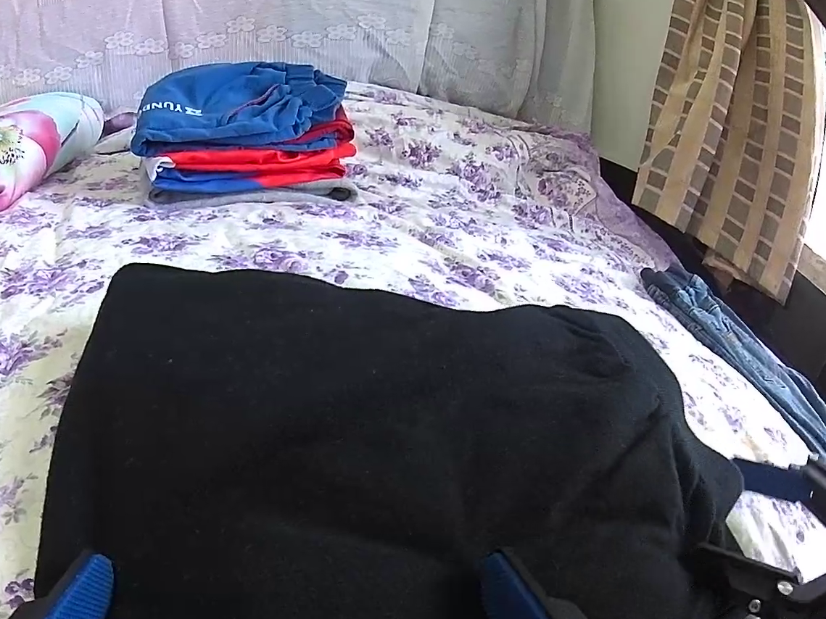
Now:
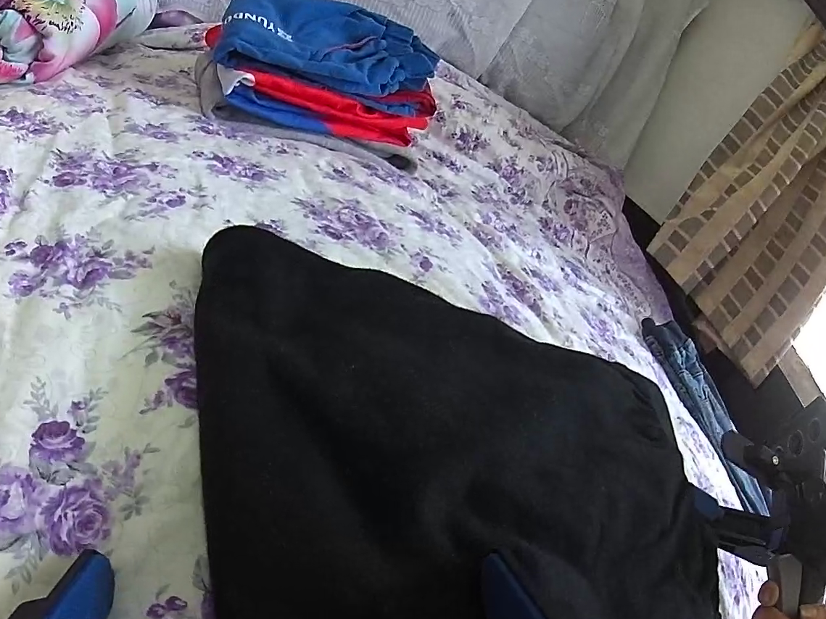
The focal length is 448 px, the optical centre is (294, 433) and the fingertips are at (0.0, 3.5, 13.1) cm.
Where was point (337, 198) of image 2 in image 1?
[256, 244]
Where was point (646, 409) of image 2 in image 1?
[593, 345]
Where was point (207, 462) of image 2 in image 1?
[72, 480]
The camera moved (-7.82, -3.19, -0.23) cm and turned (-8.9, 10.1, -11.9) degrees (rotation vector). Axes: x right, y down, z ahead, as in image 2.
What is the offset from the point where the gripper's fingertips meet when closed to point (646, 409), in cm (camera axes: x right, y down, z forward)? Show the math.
In image 1: (593, 345)
Lens distortion: too large to triangulate
Depth by eye ≈ 17.7 cm
Right of the camera ≈ 18.1 cm
Down from the camera ≈ -1.2 cm
Offset = (right, down, depth) - fingertips = (18.1, -1.2, 17.7) - (0.0, 3.5, 13.1) = (18.1, -4.7, 4.6) cm
Between the fingers? no
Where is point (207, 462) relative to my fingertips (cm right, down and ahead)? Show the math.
In image 1: (72, 480)
Lens distortion: too large to triangulate
Depth by eye ≈ 11.9 cm
Right of the camera = (x - centre x) × depth / focal length = (207 - 294) × 11.9 / 448 = -2.3 cm
Down from the camera = (y - centre y) × depth / focal length = (462 - 433) × 11.9 / 448 = 0.8 cm
Offset = (right, down, depth) - fingertips = (-2.3, 0.8, 11.9) - (0.0, 3.5, 13.1) = (-2.3, -2.7, -1.2) cm
Between the fingers? no
